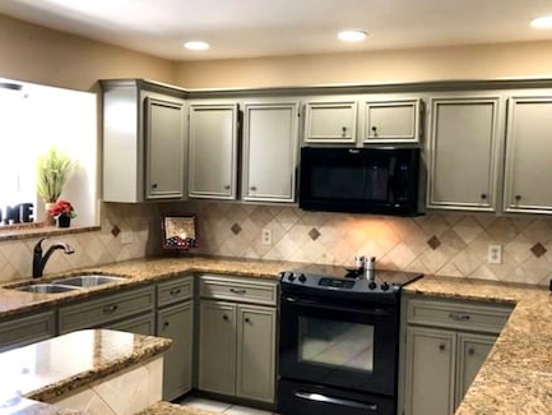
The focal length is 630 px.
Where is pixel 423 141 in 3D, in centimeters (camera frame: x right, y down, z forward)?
(95, -42, 407)

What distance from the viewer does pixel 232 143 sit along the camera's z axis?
4.65 metres

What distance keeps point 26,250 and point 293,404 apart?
1939mm

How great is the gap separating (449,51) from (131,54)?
2.27 m

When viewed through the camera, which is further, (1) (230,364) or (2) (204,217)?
(2) (204,217)

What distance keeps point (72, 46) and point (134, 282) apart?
5.29 feet

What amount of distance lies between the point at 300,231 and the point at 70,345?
306cm

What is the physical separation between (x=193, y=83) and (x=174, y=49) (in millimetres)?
523

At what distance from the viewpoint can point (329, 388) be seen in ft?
13.1

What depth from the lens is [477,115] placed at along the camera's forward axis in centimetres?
393

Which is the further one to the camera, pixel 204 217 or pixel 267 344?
pixel 204 217

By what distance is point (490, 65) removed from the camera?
417 centimetres

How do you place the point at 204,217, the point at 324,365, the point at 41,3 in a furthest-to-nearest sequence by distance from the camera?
the point at 204,217 > the point at 324,365 > the point at 41,3

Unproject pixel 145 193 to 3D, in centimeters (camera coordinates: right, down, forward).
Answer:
(-90, -10, 439)

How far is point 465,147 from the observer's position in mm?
3960

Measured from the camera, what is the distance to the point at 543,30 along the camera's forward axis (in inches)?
148

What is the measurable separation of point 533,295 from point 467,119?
1.14 m

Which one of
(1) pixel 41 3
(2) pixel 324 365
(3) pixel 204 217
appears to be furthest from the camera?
(3) pixel 204 217

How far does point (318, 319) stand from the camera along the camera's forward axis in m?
4.02

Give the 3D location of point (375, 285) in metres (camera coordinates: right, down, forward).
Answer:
(0.61, 0.47, 3.86)

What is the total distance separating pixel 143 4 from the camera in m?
3.38

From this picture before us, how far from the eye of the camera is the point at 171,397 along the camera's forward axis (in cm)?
421
